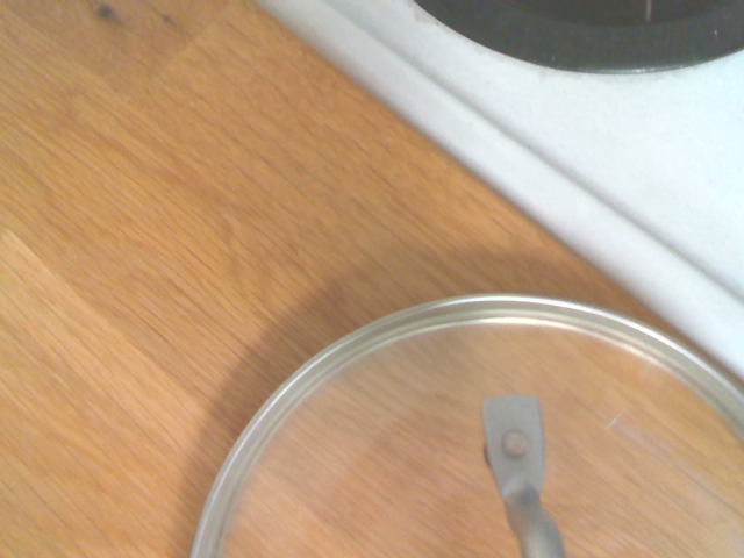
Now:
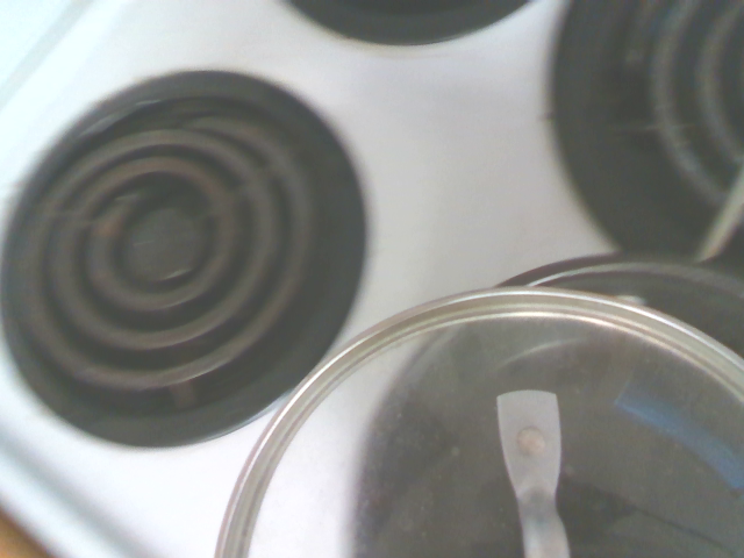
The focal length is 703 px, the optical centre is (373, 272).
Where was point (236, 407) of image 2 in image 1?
[711, 33]
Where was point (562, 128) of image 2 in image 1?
out of view
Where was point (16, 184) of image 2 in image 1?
out of view
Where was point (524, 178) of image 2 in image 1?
out of view
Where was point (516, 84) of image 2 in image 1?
out of view
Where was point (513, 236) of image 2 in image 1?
out of view
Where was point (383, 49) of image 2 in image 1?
out of view
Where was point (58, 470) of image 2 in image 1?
[453, 89]
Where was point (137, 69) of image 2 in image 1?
out of view
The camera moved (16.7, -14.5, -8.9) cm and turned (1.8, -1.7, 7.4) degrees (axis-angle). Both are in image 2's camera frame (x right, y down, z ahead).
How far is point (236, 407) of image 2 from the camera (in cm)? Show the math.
In image 1: (711, 33)
Lens distortion: small
With the camera's turn undone = (711, 33) rotated by (-1.8, 1.7, -7.4) degrees = (701, 11)
Disparity in x = 701 - 236 = 465 px
Pixels from centre = 701 - 373 = 328 px
Depth = (focal length * move right - pixels from centre * move ahead) / disparity = (703 * 16.7 - 328 * (-8.9)) / 465 = (11740.1 - (-2919.2)) / 465 = 14659.3 / 465 = 31.5 cm
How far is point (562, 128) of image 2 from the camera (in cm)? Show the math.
In image 1: out of view, so can't triangulate
Depth: about 34.4 cm
